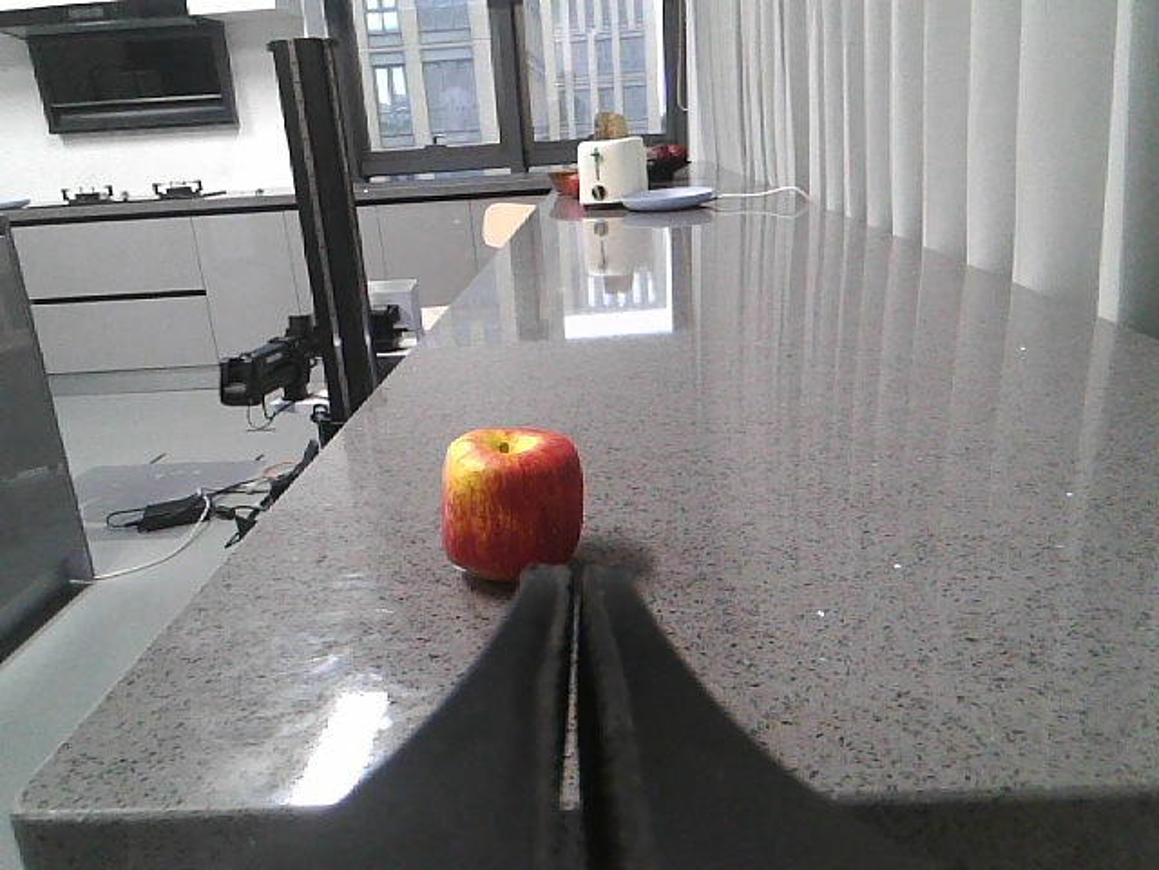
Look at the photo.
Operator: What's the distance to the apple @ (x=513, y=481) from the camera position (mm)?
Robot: Approx. 389 millimeters.
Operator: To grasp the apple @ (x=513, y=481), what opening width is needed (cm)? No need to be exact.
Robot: Approx. 6 centimeters.
